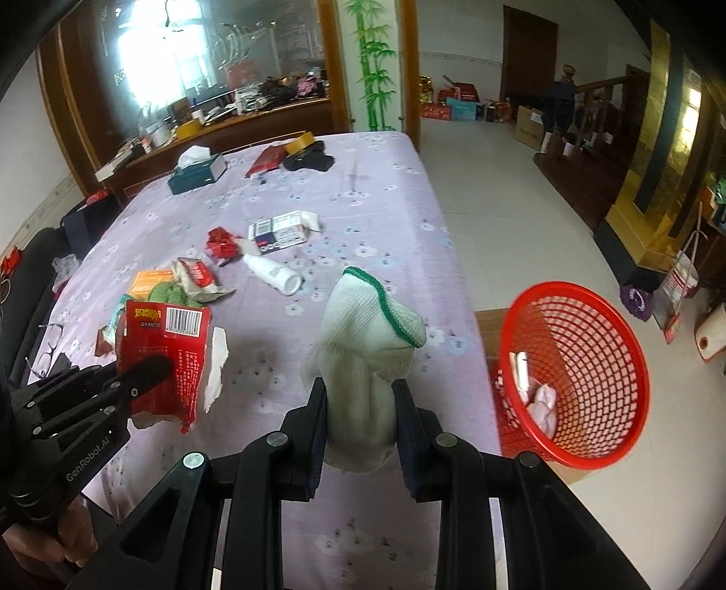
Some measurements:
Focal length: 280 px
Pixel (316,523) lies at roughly 6.6 inches from the camera.
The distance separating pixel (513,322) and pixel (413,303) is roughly 4.2 inches.
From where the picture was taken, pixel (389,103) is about 32.8 inches away.
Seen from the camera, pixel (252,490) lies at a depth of 2.1 inches.
